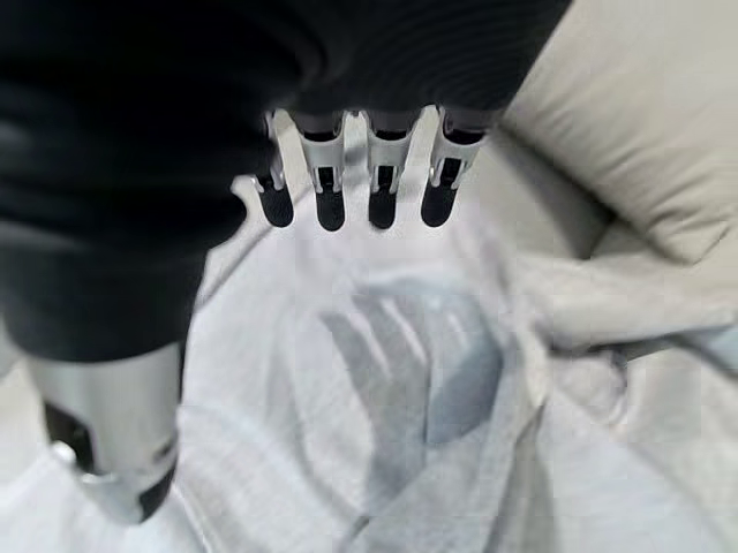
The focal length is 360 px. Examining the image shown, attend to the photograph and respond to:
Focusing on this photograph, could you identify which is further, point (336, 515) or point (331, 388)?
point (331, 388)

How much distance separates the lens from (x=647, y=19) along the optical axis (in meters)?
0.308

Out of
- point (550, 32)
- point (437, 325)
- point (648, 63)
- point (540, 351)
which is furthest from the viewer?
point (648, 63)

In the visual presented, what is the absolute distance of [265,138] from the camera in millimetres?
61

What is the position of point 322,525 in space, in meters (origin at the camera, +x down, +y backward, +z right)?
(0.112, -0.175, -0.014)

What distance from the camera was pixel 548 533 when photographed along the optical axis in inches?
6.49

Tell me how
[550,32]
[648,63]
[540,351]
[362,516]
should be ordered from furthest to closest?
[648,63] > [540,351] > [362,516] > [550,32]

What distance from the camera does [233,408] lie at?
0.669 feet

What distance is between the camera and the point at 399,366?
0.211 m

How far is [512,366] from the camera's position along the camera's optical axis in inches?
7.24

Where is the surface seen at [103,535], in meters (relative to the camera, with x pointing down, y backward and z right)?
(0.124, -0.186, -0.128)

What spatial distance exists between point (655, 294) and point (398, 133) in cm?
17.3

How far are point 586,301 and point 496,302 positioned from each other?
0.048m

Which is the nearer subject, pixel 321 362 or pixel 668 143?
pixel 321 362

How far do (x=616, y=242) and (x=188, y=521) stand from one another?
528 millimetres

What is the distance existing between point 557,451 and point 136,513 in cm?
17.9

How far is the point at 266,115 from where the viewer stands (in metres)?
0.062

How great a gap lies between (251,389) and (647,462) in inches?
7.98

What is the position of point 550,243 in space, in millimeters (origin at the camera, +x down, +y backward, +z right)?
(-66, -476, 259)

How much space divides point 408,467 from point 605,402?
109 mm

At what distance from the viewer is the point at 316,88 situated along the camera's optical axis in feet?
0.231

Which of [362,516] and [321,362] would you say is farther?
[321,362]

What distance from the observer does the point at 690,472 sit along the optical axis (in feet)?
0.548
